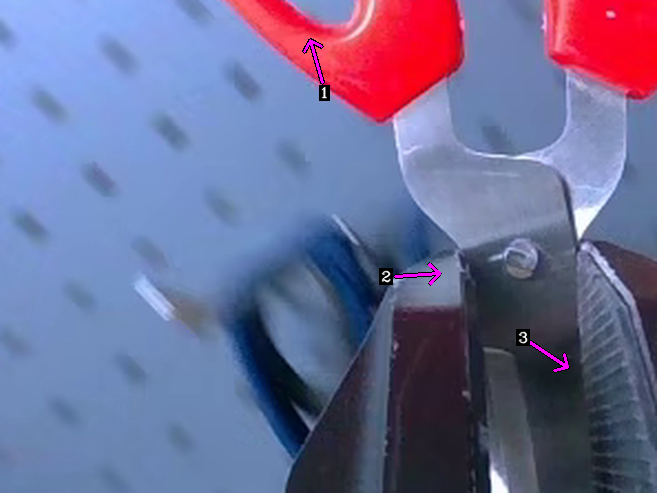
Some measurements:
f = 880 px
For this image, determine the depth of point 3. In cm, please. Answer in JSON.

{"result_cm": 9.7}

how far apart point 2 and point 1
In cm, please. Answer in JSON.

{"result_cm": 3.0}

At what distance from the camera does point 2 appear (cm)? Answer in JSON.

{"result_cm": 9.1}

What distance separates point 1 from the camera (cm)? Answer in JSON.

{"result_cm": 9.8}

